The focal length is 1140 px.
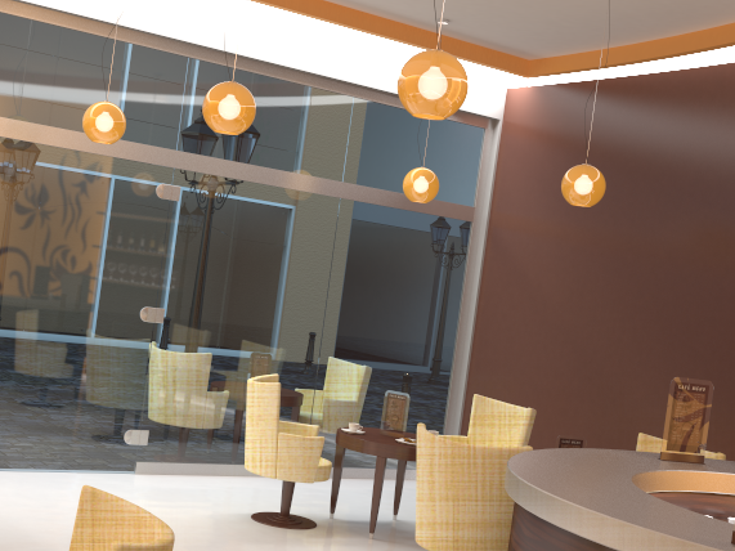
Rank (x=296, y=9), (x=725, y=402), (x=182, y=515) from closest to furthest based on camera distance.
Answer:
(x=182, y=515)
(x=725, y=402)
(x=296, y=9)

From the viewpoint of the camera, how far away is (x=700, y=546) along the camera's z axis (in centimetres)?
358

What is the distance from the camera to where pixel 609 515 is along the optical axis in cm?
387

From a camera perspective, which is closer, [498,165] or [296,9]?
[296,9]

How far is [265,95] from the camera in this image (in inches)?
378

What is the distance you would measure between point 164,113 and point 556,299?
3.78 metres

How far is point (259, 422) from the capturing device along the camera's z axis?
7.91 m

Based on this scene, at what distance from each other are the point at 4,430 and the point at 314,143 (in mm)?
3561

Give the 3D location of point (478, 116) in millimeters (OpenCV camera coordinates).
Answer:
(1044, -1507, 10950)

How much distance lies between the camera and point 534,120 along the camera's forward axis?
10.7m

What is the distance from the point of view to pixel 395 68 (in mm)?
10255

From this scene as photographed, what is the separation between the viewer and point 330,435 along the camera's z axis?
33.5 ft

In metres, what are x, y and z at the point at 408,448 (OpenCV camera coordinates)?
(0.29, 1.21, 7.99)

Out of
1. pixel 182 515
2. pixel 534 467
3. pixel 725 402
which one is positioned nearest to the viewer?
pixel 534 467

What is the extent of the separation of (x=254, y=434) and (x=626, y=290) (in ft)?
11.3

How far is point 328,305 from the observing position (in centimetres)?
1012

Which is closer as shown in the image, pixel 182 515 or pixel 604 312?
pixel 182 515

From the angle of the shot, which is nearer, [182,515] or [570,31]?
[182,515]

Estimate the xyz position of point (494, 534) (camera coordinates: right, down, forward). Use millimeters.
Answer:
(685, 1399, 6186)

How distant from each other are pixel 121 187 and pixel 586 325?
4.07 m

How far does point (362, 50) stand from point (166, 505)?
4322 mm

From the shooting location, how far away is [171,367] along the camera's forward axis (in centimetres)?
926

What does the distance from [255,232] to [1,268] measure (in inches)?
86.6
